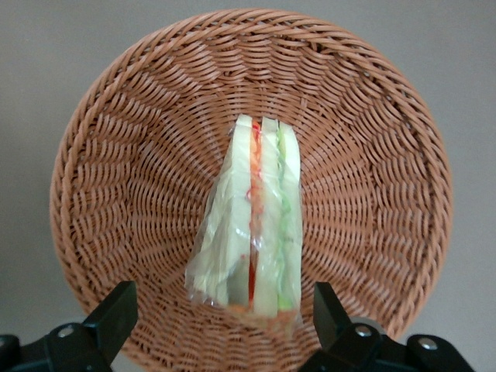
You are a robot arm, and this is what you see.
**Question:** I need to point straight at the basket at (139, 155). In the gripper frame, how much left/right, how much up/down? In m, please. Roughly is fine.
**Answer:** Left by 0.08 m, up by 0.07 m.

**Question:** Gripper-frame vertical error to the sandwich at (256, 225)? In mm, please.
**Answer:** Up by 30 mm.

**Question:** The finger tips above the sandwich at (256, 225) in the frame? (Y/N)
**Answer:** N.

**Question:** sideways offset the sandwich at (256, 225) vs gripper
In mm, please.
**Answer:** Right by 16 mm.

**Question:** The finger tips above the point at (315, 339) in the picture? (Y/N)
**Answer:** Y.

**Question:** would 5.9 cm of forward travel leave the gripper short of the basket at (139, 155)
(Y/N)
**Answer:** Y.

